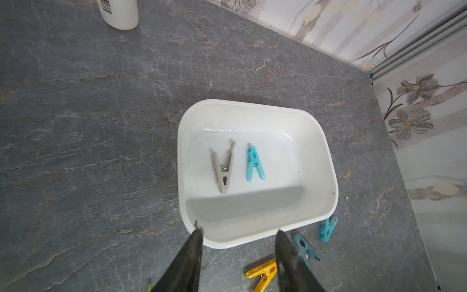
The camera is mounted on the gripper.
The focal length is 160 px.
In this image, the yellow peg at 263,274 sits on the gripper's right.
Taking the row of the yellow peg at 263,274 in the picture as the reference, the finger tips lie above it.
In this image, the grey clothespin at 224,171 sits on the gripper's left.
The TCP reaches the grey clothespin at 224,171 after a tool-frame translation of 1.9 centimetres left, 5.7 centimetres down and 14.1 centimetres forward.
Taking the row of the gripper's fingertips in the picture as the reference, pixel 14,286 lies below it.
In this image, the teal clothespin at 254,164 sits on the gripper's right.
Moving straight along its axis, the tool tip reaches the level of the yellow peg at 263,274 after 6.8 centimetres.
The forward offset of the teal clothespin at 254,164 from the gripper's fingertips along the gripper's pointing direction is 16.8 centimetres.
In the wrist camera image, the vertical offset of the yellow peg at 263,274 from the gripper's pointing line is 17.5 centimetres down.
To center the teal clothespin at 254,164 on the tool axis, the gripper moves 3.0 centimetres right and 6.5 centimetres down.
